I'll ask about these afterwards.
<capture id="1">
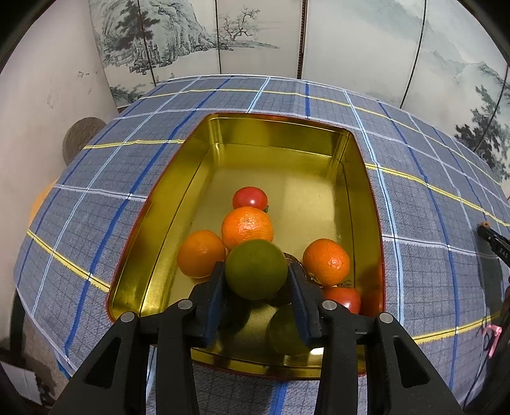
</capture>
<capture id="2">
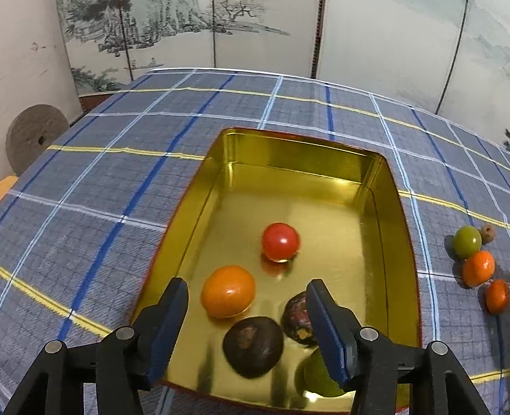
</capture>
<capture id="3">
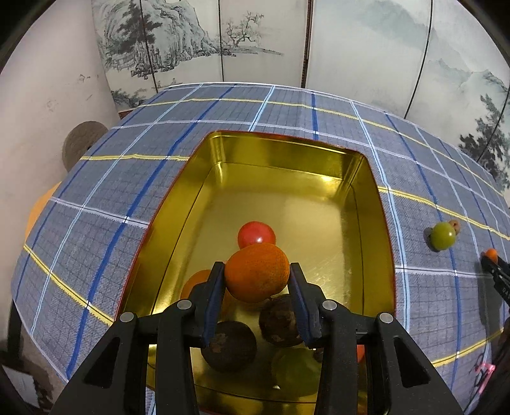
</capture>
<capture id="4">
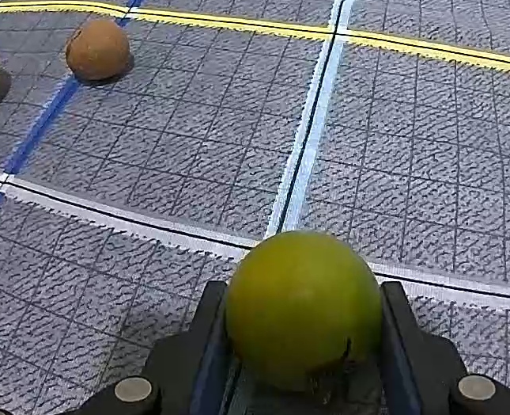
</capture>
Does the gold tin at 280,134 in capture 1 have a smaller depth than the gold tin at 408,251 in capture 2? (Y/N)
N
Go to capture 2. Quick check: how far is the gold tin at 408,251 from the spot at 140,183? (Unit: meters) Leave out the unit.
0.274
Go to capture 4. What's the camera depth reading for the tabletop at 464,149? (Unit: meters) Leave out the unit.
0.158
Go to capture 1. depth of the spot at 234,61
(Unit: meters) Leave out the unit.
0.794
